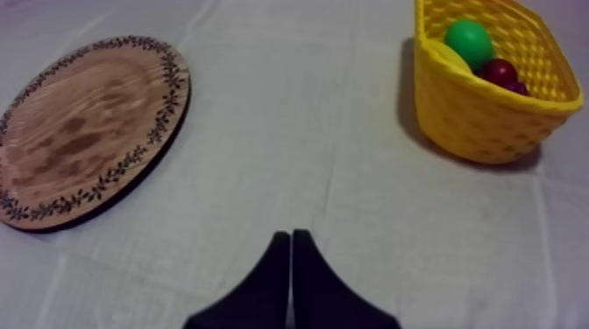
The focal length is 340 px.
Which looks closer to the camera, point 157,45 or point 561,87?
point 561,87

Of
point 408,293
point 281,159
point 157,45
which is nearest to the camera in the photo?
point 408,293

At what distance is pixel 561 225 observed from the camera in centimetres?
27.1

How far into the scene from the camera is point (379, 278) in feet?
0.806

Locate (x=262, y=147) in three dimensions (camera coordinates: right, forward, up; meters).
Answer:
(-0.039, 0.315, 0.017)

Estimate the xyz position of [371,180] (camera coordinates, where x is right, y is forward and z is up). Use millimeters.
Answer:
(59, 297, -13)

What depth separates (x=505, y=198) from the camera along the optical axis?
28.9 centimetres

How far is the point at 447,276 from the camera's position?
0.246 m

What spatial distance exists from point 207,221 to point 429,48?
9.01 inches

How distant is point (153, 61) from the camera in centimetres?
38.3

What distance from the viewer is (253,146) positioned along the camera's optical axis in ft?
1.037

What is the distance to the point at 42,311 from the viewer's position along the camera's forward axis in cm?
20.9

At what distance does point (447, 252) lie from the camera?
25.8 centimetres

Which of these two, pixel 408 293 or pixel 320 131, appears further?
pixel 320 131

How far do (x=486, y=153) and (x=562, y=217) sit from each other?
0.116 m

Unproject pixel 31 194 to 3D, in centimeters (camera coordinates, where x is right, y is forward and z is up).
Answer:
(-28.3, 27.0, -3.0)

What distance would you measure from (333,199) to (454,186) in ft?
0.381

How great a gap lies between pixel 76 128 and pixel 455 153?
41.1 cm

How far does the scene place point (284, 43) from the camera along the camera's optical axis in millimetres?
412

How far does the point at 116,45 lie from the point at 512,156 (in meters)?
0.513

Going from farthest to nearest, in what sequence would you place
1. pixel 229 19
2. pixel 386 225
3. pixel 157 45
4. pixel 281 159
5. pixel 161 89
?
1. pixel 229 19
2. pixel 157 45
3. pixel 161 89
4. pixel 281 159
5. pixel 386 225

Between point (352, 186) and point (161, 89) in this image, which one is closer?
point (352, 186)

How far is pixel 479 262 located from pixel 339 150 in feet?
0.531
